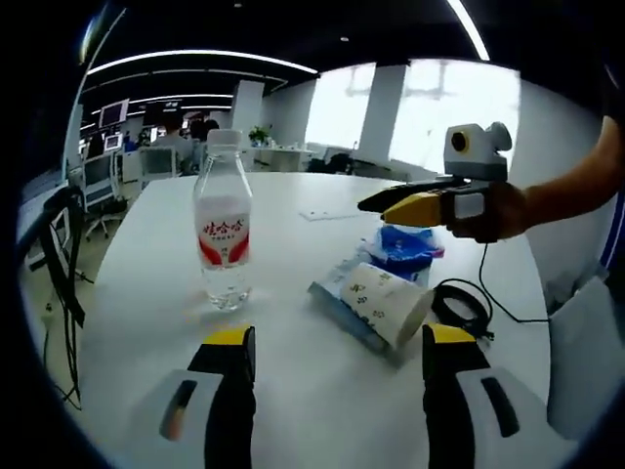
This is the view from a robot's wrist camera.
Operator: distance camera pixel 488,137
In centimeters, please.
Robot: approx. 15.3 centimeters
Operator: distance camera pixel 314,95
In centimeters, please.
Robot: approx. 384.0 centimeters
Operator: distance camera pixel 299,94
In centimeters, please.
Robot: approx. 421.3 centimeters
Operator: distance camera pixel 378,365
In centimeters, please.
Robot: approx. 17.1 centimeters
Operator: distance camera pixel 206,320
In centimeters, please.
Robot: approx. 17.5 centimeters
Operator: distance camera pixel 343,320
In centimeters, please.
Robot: approx. 21.1 centimeters
